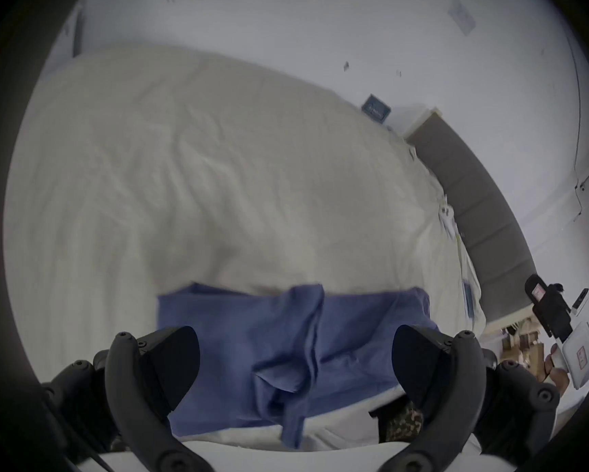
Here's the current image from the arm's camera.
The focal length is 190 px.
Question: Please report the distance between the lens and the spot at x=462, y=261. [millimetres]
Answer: 566 mm

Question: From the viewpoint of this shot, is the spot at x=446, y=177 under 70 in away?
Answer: Yes

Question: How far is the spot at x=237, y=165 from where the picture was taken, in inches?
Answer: 11.6 in

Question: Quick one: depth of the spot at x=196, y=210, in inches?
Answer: 9.1 in

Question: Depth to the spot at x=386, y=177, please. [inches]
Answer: 21.1 in

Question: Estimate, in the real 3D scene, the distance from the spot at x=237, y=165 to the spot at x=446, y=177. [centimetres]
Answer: 96.6 cm

